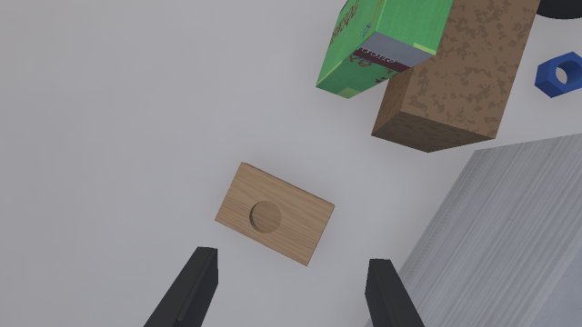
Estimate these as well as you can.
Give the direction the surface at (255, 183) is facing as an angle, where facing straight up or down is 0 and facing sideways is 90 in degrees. 0
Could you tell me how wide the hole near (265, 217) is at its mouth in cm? 2.4
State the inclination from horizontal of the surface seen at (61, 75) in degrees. 0
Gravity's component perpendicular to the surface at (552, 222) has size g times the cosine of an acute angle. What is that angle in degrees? 90
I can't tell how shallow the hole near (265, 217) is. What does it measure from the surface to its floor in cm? 1.0
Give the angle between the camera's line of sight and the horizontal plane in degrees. 84
